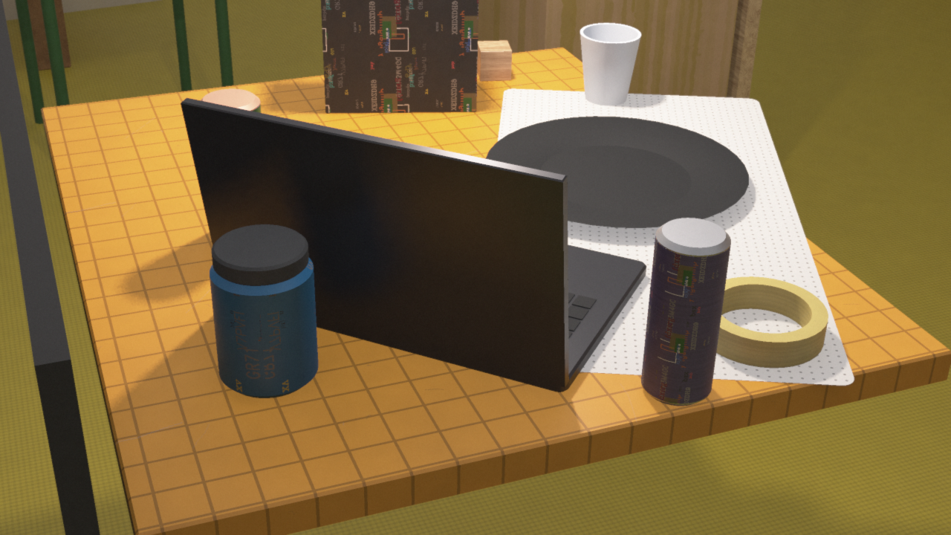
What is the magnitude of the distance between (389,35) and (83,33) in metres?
2.686

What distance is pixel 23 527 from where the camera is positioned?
1888mm

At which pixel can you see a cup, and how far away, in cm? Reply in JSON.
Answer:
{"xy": [608, 62], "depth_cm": 141.6}

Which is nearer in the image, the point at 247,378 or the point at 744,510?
the point at 247,378

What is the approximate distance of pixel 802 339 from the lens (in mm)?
979

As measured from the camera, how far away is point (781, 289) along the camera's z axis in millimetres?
1046

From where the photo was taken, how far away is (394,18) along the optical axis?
1.365 m

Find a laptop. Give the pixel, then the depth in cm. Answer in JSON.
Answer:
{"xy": [418, 242], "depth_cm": 91.7}

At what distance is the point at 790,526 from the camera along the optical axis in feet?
6.300

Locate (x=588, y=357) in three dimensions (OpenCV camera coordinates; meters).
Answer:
(0.088, 0.071, 0.988)

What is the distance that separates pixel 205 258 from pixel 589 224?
348mm

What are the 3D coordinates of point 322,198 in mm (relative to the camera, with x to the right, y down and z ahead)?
(-113, -51, 932)

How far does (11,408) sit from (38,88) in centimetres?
125.7

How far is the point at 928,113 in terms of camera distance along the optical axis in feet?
11.048

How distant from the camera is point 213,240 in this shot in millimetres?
1012

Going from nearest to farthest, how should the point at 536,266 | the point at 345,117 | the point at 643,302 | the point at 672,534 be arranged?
1. the point at 536,266
2. the point at 643,302
3. the point at 345,117
4. the point at 672,534

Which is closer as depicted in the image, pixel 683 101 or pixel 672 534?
pixel 683 101

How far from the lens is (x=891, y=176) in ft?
9.902

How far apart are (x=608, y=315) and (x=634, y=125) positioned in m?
0.398
